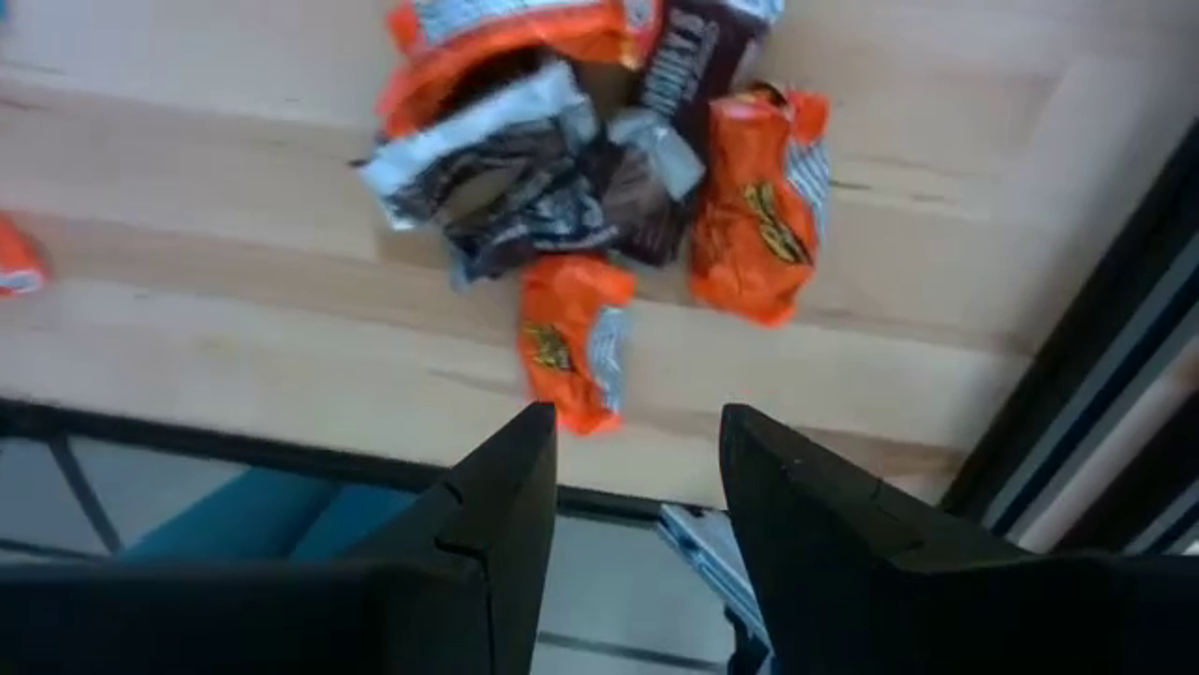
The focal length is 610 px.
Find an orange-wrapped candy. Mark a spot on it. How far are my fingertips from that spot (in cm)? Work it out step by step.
Where the fingertips would meet: pixel (657, 438), depth ≈ 10.9 cm
Orange-wrapped candy: pixel (576, 293), depth ≈ 18.3 cm
Forward = object depth - fingertip depth = 18.3 - 10.9 = 7.4 cm
Right of the fingertips ≈ -1.7 cm
Down from the fingertips ≈ -3.1 cm
Straight-line distance = sqrt(forward^2 + right^2 + down^2) = sqrt(7.4^2 + (-1.7)^2 + (-3.1)^2) = 8.2 cm
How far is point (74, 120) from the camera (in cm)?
18.6
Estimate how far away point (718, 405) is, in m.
0.226
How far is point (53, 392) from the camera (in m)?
0.259
